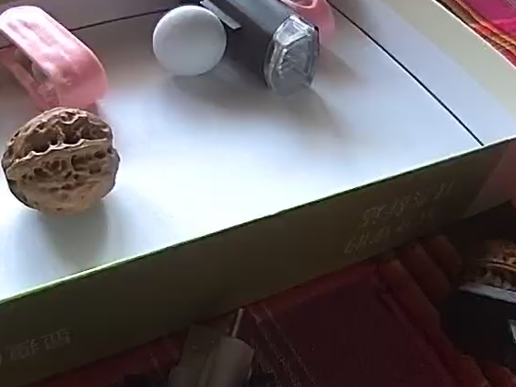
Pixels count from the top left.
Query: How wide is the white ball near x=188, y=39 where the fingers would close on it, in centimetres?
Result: 2.6
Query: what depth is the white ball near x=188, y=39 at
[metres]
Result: 0.190
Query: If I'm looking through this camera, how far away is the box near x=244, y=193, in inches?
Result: 6.7
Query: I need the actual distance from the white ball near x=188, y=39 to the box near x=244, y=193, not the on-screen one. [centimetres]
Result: 6.3
